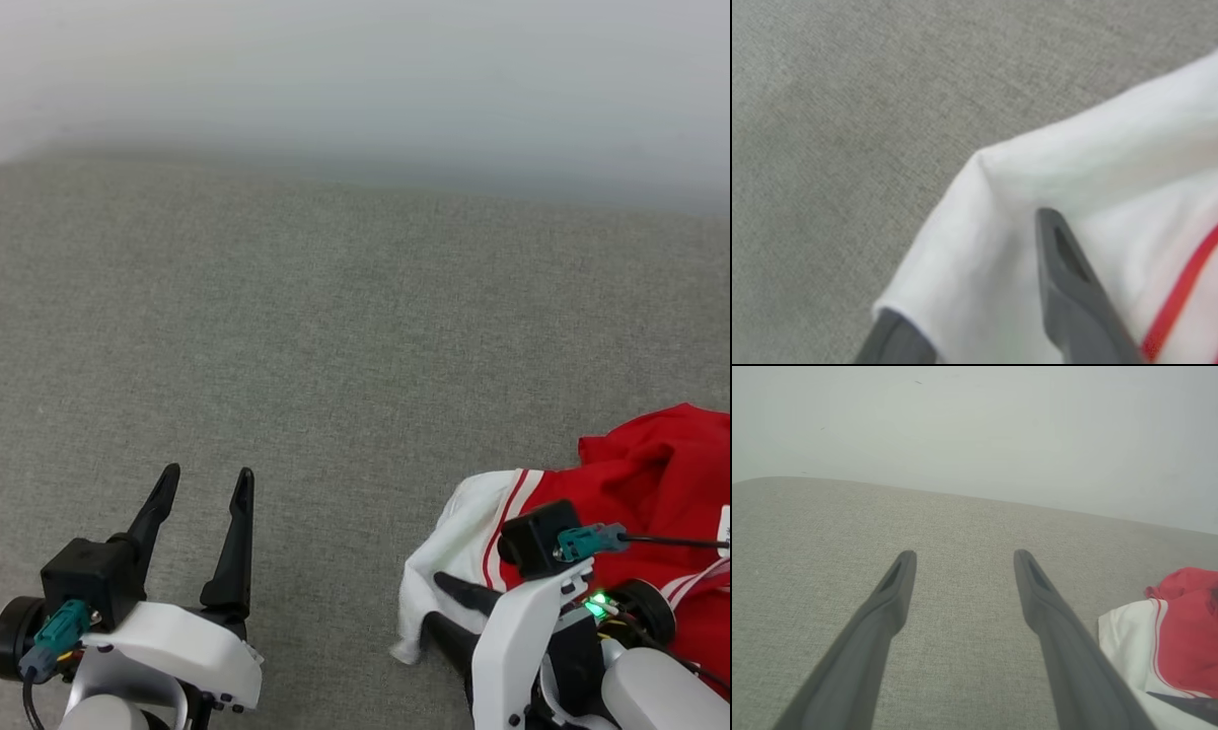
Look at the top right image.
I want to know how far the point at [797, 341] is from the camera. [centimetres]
16.7
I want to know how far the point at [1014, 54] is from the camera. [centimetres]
15.9
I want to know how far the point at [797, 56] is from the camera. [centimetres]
22.6
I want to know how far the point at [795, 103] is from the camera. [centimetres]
21.1
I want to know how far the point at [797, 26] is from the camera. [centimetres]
23.5
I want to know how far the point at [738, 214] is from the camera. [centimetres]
21.1
